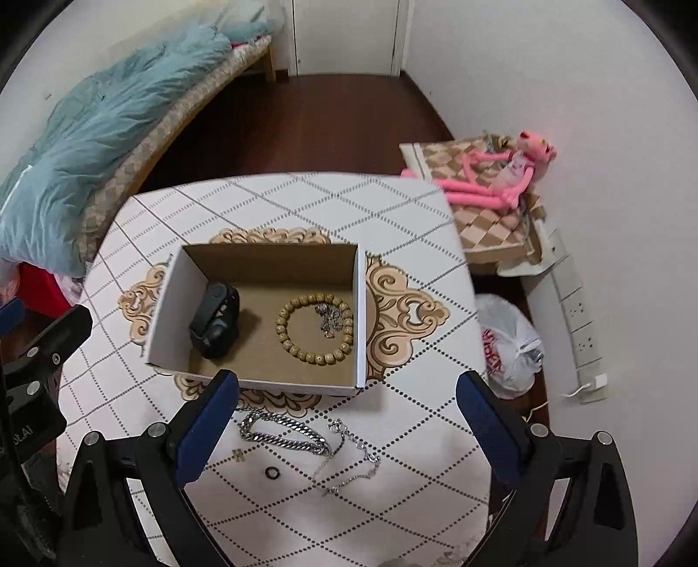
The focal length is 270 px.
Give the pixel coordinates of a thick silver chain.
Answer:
(284, 434)

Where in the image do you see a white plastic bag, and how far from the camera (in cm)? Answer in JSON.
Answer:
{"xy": [510, 340], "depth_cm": 55.0}

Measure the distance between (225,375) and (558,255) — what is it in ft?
2.509

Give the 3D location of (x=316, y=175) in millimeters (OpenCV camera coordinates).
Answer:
(-44, -179, 370)

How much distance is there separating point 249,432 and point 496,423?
0.732 feet

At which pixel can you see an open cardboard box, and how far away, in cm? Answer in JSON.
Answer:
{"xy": [360, 322], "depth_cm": 19.6}

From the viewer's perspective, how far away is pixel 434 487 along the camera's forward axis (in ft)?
0.653

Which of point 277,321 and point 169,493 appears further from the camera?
point 277,321

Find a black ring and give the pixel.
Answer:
(272, 472)

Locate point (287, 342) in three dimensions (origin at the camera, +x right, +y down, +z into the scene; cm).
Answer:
(-5.8, 4.4, 25.6)

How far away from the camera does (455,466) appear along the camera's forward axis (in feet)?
0.681

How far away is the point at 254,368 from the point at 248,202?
23.1 cm

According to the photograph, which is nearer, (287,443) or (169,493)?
(169,493)

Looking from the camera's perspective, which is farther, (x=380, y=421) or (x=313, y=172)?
(x=313, y=172)

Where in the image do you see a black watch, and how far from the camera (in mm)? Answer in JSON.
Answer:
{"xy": [215, 320], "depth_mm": 222}

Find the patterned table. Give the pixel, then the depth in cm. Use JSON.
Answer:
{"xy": [305, 204], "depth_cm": 34.4}

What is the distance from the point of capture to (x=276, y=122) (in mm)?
1259

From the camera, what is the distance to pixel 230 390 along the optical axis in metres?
0.096

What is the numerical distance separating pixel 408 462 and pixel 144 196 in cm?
56.7

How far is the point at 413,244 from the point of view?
1.044ft

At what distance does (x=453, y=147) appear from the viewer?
29.15 inches

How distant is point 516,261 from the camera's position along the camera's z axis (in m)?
0.608

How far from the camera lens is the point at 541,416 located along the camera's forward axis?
56.1 cm
